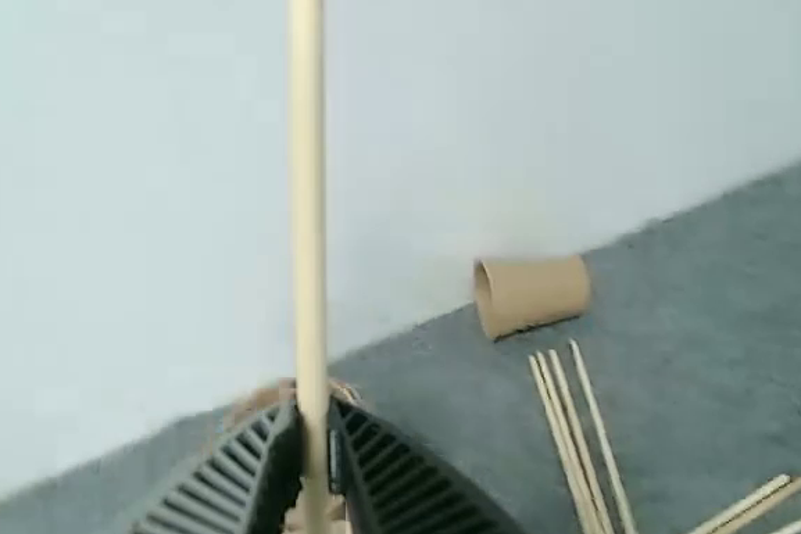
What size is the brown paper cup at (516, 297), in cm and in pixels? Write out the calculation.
Real size ≈ 8.7 cm
Edge pixels: (476, 299), (589, 296)
Apparent size = √((589 − 476)² + (299 − 296)²) = 113 px
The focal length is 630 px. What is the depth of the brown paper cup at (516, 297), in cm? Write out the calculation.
Distance from the camera = focal length × real size / apparent size = 630 × 8.7 / 113 = 48.5 cm
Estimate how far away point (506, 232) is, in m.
0.57
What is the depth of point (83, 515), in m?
0.47
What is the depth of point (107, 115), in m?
0.42
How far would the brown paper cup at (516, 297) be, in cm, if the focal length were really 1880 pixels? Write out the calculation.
Distance from the camera = focal length × real size / apparent size = 1880 × 8.7 / 113 = 144.7 cm
